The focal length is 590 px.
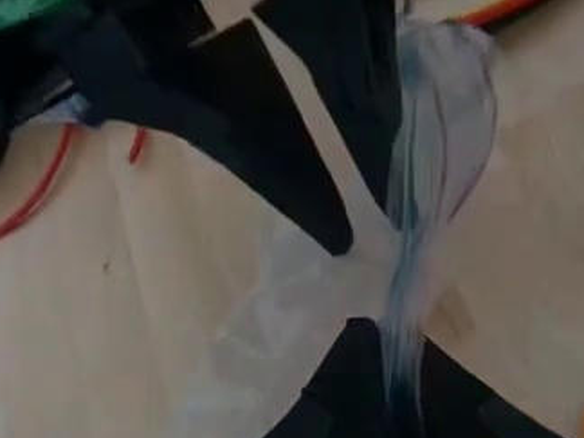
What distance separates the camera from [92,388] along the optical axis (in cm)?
27.1

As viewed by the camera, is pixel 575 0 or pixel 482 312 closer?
pixel 482 312

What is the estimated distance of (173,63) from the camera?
142 mm

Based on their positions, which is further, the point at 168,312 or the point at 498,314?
the point at 168,312

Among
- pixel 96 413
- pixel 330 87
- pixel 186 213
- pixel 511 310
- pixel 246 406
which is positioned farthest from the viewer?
pixel 186 213

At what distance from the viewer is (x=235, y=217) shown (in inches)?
10.73

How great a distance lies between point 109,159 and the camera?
329 millimetres

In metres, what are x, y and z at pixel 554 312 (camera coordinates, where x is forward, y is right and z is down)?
(0.192, 0.090, 0.032)

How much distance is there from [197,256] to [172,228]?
0.024 m

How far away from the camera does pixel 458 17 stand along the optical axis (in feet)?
0.800

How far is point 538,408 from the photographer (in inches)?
7.20

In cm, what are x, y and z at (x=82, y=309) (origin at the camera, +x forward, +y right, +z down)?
(29.4, -10.3, 4.5)

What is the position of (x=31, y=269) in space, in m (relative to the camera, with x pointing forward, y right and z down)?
(0.323, -0.139, 0.027)

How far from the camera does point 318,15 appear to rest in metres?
0.123

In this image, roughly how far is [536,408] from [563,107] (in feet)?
0.377

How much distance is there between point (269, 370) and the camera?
0.765ft

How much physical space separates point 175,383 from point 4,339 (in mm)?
115

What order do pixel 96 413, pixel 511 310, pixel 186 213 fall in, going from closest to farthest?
pixel 511 310, pixel 96 413, pixel 186 213

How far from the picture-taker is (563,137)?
21.6cm

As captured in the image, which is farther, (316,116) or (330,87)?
(316,116)

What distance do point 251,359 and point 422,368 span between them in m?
0.165

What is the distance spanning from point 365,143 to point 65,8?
7.3 cm
